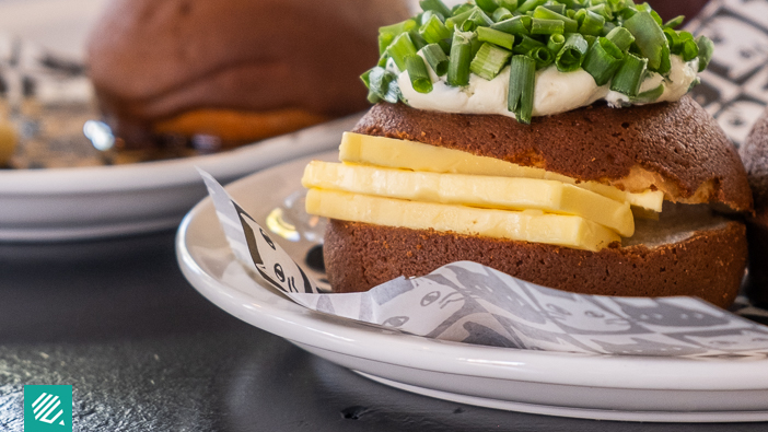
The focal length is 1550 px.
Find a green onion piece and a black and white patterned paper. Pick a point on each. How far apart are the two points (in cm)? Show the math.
Green onion piece: at (522, 88), depth ≈ 35.4 cm
Black and white patterned paper: at (519, 310), depth ≈ 32.7 cm
Difference in the image plane ≈ 4.8 cm
Depth difference = 35.4 - 32.7 = 2.7 cm
Total distance = sqrt(difference in the image plane^2 + depth difference^2) = sqrt(4.8^2 + 2.7^2) = 5.5 cm
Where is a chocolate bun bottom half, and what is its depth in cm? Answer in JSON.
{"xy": [581, 156], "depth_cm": 35.9}
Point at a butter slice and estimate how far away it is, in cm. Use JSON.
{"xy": [473, 190], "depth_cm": 35.9}
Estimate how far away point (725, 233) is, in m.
0.371
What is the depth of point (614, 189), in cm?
35.9
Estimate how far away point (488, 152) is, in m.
0.361
